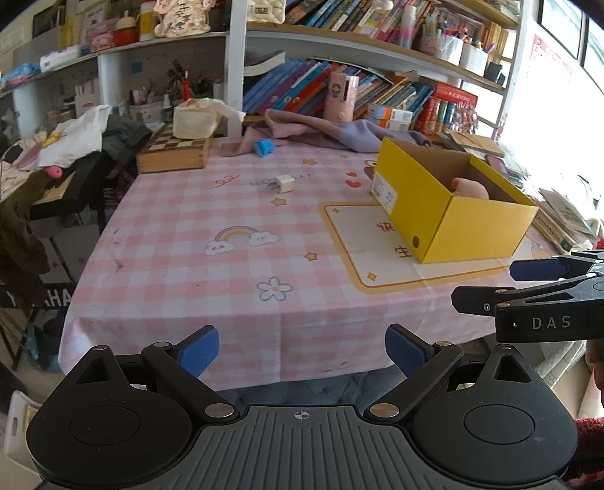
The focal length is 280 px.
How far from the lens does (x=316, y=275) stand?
0.351 metres

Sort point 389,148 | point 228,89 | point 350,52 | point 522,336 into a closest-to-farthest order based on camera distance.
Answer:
point 522,336, point 389,148, point 228,89, point 350,52

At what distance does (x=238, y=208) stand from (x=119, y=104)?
2.220 ft

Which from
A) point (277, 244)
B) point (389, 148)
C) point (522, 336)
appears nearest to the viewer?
point (522, 336)

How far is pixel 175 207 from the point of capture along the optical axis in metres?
0.430

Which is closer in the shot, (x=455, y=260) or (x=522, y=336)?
(x=522, y=336)

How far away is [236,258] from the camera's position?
1.172ft

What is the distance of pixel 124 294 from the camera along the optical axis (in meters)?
0.289

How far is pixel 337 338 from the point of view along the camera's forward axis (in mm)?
354

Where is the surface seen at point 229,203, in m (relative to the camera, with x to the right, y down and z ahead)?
(-0.124, -0.096, 0.453)

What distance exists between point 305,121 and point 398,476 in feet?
2.418

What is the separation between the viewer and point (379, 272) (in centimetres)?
37.0

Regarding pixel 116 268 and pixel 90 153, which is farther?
pixel 90 153

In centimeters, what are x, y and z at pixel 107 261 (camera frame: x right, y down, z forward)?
(-27.2, 0.2, 32.3)

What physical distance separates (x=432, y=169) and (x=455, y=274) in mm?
257

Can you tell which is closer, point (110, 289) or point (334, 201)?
point (110, 289)

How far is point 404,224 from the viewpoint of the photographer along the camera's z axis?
1.402 ft

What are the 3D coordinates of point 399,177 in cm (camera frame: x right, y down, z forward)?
(15.7, -13.5, 42.8)

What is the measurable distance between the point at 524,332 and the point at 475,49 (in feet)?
3.198

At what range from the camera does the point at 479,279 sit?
38.2 centimetres

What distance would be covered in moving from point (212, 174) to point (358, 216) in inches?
11.76

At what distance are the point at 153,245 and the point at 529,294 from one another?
415 millimetres

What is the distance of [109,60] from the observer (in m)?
0.534
